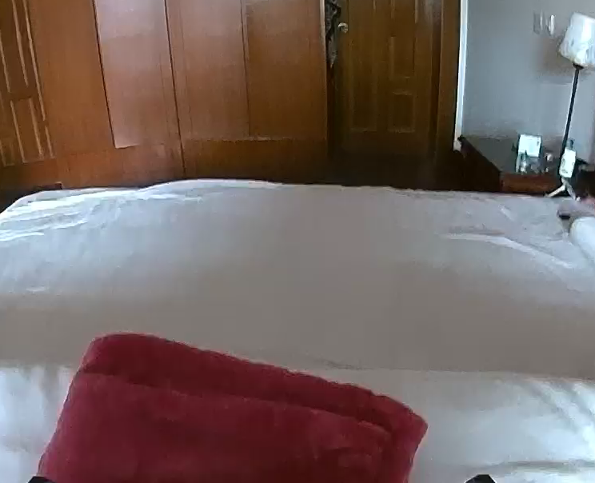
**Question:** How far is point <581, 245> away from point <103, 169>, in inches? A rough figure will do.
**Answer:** 108

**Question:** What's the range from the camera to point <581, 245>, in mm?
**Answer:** 1198

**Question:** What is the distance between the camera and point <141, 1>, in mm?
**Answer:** 2505

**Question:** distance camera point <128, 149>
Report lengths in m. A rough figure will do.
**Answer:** 2.94

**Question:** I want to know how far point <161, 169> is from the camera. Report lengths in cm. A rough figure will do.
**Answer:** 300

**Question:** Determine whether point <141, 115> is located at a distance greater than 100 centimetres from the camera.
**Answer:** yes

